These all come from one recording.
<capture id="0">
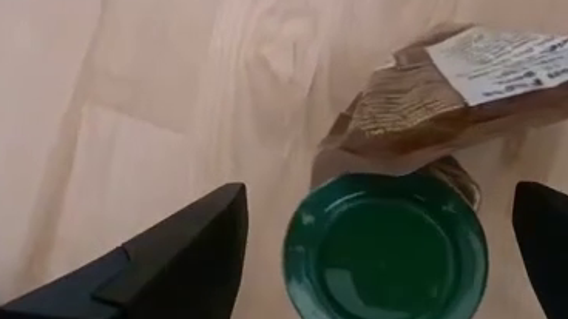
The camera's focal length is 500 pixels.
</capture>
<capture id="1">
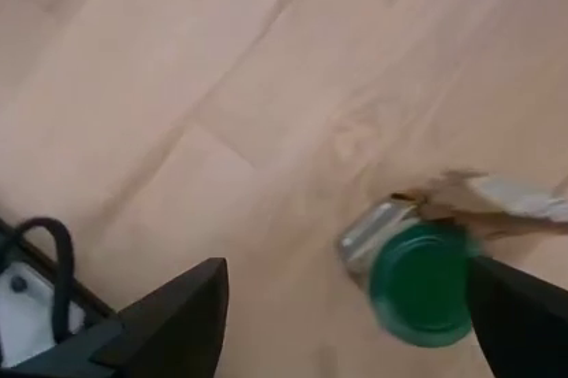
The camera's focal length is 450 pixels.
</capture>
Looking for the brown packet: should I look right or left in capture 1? Right.
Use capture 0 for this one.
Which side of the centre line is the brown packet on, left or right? Right.
